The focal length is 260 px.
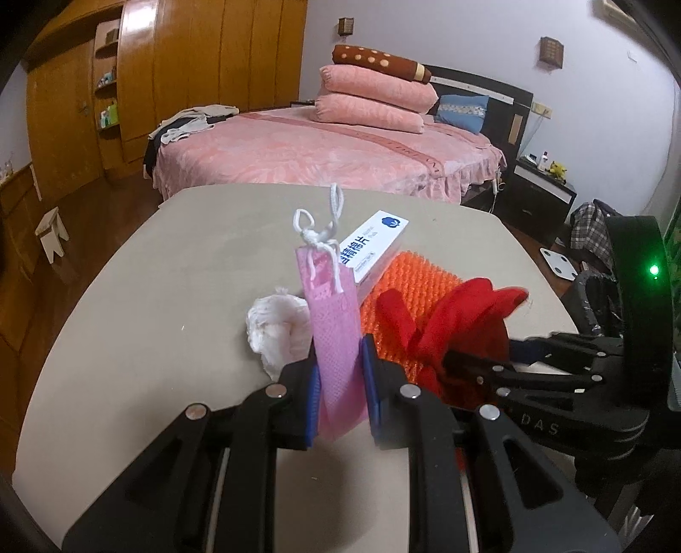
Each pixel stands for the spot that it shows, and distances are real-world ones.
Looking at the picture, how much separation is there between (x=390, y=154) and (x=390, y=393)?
0.894 m

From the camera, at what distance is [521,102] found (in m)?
1.295

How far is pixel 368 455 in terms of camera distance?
0.421ft

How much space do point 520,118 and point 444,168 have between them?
1.338 m

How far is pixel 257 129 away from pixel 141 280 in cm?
104.4

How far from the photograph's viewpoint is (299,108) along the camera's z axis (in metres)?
1.863

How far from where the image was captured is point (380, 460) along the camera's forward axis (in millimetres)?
126

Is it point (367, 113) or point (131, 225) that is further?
point (131, 225)

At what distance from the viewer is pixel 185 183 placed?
0.754 meters

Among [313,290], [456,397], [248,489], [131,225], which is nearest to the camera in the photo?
[248,489]

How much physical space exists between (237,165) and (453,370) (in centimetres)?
65.6

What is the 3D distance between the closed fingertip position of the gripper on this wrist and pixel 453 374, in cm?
7.6

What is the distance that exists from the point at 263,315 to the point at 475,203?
1473 mm

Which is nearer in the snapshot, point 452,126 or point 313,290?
point 313,290

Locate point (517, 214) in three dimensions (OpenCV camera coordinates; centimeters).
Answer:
(123.0, -46.2, 150.3)

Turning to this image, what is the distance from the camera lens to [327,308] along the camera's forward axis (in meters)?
0.102

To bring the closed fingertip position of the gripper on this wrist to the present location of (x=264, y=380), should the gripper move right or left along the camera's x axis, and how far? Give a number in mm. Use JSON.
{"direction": "left", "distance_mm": 51}

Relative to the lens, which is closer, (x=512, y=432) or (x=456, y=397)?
(x=512, y=432)

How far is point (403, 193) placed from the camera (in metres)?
0.747

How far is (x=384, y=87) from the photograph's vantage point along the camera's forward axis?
3.449 feet

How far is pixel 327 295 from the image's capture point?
10.3 cm

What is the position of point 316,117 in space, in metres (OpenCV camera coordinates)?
(-0.142, -0.886, 1.231)

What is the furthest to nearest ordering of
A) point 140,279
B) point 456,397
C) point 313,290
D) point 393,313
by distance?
1. point 140,279
2. point 393,313
3. point 456,397
4. point 313,290

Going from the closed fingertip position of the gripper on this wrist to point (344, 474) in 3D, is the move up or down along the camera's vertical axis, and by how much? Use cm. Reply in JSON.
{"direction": "down", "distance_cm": 7.5}

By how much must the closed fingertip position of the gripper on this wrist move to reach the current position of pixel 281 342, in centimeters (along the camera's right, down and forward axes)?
(-3.6, 0.2, 1.9)

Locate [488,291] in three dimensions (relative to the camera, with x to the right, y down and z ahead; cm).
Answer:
(11.5, 0.9, 18.4)

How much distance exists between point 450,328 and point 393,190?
0.613 metres
